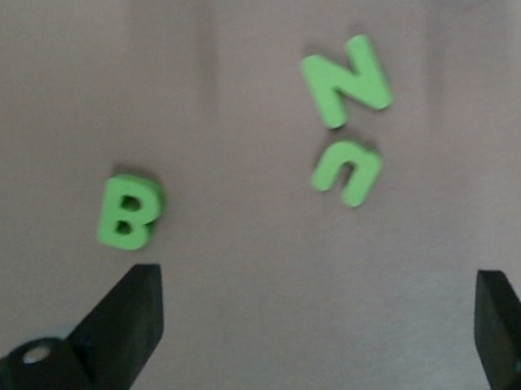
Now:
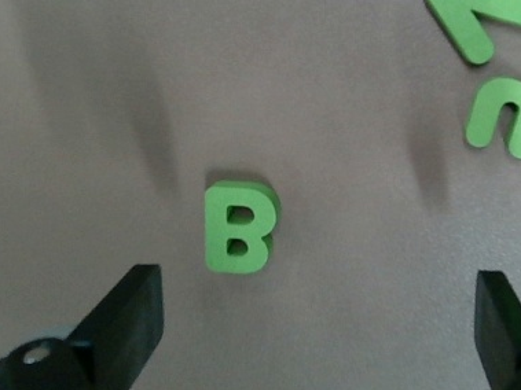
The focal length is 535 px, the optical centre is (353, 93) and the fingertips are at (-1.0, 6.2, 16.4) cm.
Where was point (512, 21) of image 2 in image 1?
[363, 100]
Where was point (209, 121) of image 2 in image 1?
[124, 126]
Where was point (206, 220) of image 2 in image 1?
[104, 202]
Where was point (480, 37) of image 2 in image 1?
[336, 108]
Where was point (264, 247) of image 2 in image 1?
[144, 232]
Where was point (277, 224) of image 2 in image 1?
[159, 216]
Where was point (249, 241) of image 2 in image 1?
[134, 225]
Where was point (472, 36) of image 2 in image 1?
[331, 106]
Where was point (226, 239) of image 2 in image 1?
[115, 220]
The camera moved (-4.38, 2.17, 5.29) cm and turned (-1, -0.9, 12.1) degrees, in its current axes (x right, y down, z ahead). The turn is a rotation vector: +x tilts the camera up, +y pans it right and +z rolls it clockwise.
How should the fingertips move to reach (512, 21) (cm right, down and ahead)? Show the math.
In image 1: (363, 100)
Lens distortion: small
Without the rotation = (363, 100) rotated by (1, 0.9, -12.1) degrees = (372, 88)
Disparity in x = 372 − 512 = -140 px
Pixels from centre = 372 − 353 = 19 px
Depth = (focal length × move right − pixels from centre × move ahead) ÷ disparity = (535 × (-4.38) − 19 × 5.29) ÷ (-140) = (-2343.3 − 100.51) ÷ (-140) = -2443.81 ÷ (-140) = 17.5 cm
Right of the camera = (x − centre x) × depth ÷ focal length = (512 − 353) × 17.5 ÷ 535 = 5.2 cm
Down from the camera = (y − centre y) × depth ÷ focal length = (21 − 93) × 17.5 ÷ 535 = -2.4 cm
From the fingertips = (right, down, depth) − fingertips = (5.2, -2.4, 17.5) − (-1.0, 6.2, 16.4) = (6.2, -8.6, 1.1) cm
Between the fingers? no
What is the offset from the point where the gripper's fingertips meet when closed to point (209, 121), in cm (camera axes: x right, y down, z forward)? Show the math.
In image 1: (124, 126)
Lens distortion: small
Without the rotation = (124, 126) rotated by (1, 0.9, -12.1) degrees = (145, 163)
Disparity in x = 145 − 209 = -64 px
Pixels from centre = 145 − 353 = -208 px
Depth = (focal length × move right − pixels from centre × move ahead) ÷ disparity = (535 × (-4.38) − (-208) × 5.29) ÷ (-64) = (-2343.3 − (-1100.32)) ÷ (-64) = -1242.98 ÷ (-64) = 19.4 cm
Right of the camera = (x − centre x) × depth ÷ focal length = (209 − 353) × 19.4 ÷ 535 = -5.2 cm
Down from the camera = (y − centre y) × depth ÷ focal length = (121 − 93) × 19.4 ÷ 535 = 1.0 cm
From the fingertips = (right, down, depth) − fingertips = (-5.2, 1.0, 19.4) − (-1.0, 6.2, 16.4) = (-4.2, -5.2, 3.0) cm
Between the fingers? no
